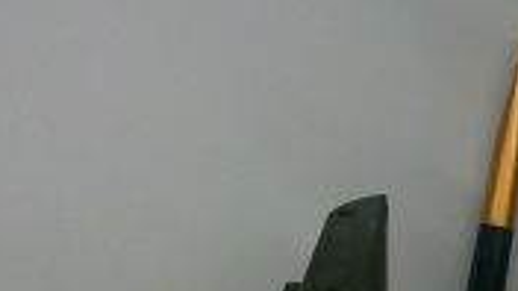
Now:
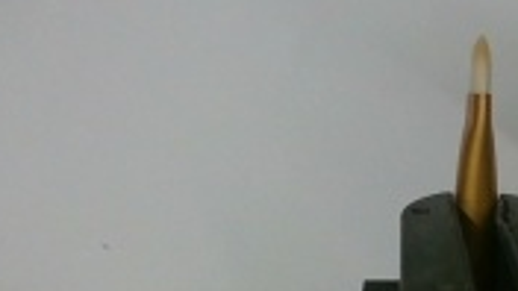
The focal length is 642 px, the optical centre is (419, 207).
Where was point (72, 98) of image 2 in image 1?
out of view
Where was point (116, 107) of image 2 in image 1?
out of view
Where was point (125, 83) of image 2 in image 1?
out of view
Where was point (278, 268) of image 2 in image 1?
[32, 65]
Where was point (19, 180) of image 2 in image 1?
out of view
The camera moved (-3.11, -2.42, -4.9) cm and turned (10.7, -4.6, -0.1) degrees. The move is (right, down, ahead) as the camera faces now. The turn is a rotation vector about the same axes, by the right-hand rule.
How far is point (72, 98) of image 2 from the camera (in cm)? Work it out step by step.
Same point in image 1: out of view, so can't triangulate
Estimated depth ≈ 23.0 cm
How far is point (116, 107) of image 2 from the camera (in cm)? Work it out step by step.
Same point in image 1: out of view, so can't triangulate
Estimated depth ≈ 22.7 cm
